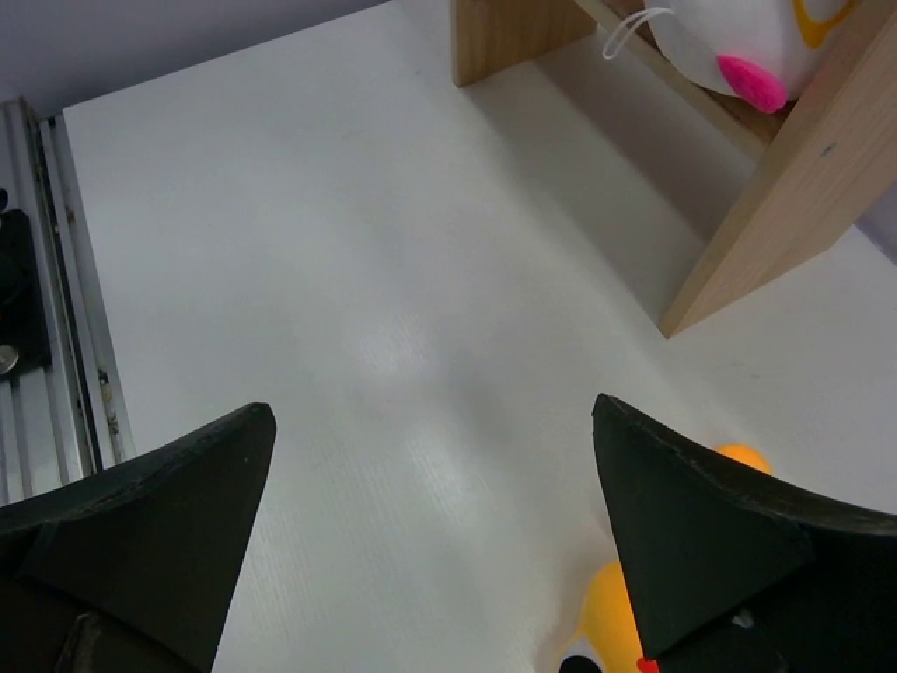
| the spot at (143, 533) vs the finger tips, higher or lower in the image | Lower |
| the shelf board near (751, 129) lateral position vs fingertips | Right 18 cm |
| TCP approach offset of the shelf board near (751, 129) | 21 cm |
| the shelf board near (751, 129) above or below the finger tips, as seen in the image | Above |
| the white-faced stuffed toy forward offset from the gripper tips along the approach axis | 20 cm |
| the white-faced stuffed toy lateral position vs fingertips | Right 16 cm |
